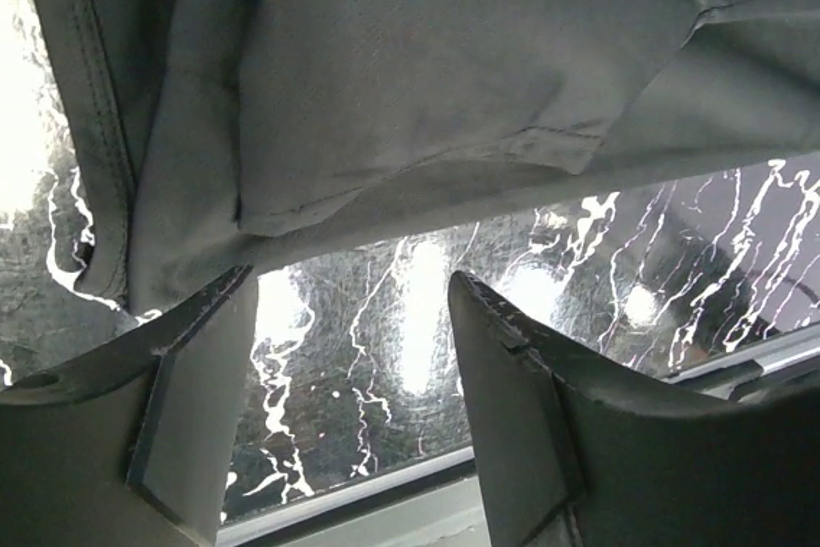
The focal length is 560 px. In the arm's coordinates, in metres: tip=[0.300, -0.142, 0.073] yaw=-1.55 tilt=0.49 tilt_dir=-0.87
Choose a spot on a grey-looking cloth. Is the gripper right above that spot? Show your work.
Grey-looking cloth: at (315, 55)
Spot straight below the gripper: (310, 212)
Error right in the image ≈ 0.001 m
Error up in the image ≈ 0.052 m
Image right, in the arm's axes = (cos(yaw), sin(yaw)) = (cos(-1.55), sin(-1.55)) = (0.021, -1.000)
Image up, in the arm's axes = (-sin(yaw), cos(yaw)) = (1.000, 0.021)
Move = error right * image right + error up * image up = 0.001 * (0.021, -1.000) + 0.052 * (1.000, 0.021) = (0.052, 0.000) m
New position = tip + move = (0.300, -0.142) + (0.052, 0.000) = (0.352, -0.142) m
Length of the move = sqrt(0.052^2 + 0.000^2) = 0.052 m
Lined up (within 0.02 m)? 0.052 >= 0.02, so no
